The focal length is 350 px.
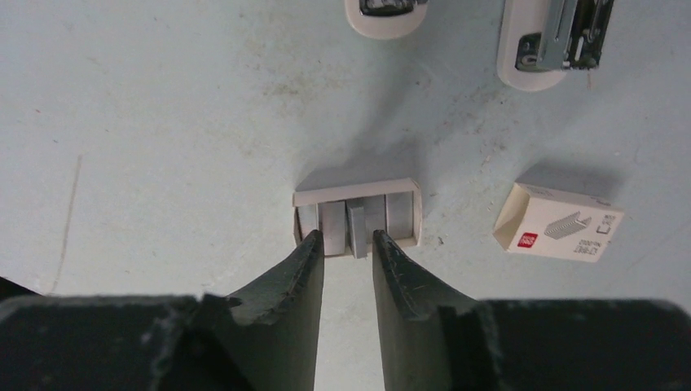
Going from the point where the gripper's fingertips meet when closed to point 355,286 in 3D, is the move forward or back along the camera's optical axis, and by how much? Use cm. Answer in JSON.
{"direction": "forward", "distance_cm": 3.7}

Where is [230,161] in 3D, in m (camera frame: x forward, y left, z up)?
(0.148, 0.050, 0.015)

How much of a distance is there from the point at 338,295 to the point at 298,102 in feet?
0.337

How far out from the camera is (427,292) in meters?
0.082

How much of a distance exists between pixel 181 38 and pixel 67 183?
7.7cm

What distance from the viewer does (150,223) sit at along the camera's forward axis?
155mm

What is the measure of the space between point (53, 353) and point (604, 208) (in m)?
0.203

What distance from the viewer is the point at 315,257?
0.118m

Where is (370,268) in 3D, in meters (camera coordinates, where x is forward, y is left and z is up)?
(0.183, -0.011, -0.038)

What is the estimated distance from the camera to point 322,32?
132 millimetres

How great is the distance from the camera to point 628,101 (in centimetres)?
16.2

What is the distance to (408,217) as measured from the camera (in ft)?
0.529

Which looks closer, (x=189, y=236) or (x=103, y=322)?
(x=103, y=322)

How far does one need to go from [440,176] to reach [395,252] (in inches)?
2.52

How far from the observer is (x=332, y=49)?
0.441 feet

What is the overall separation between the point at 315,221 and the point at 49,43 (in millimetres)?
116

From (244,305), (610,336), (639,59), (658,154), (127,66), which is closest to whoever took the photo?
(610,336)

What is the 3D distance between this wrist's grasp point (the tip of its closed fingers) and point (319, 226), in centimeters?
1.6

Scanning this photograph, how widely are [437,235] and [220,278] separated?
4.37 inches

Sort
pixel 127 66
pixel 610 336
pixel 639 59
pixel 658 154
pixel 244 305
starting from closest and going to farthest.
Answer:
pixel 610 336 < pixel 244 305 < pixel 127 66 < pixel 639 59 < pixel 658 154

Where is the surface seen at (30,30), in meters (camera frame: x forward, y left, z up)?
(0.119, 0.108, 0.056)

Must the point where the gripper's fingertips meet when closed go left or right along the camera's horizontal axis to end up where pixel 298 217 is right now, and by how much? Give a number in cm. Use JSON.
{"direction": "left", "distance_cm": 2.1}

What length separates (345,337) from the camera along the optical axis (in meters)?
0.201

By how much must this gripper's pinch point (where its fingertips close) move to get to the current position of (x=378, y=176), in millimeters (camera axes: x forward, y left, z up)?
(11, -14, 27)

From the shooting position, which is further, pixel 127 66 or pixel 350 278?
pixel 350 278

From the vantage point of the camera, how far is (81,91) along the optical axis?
129 millimetres
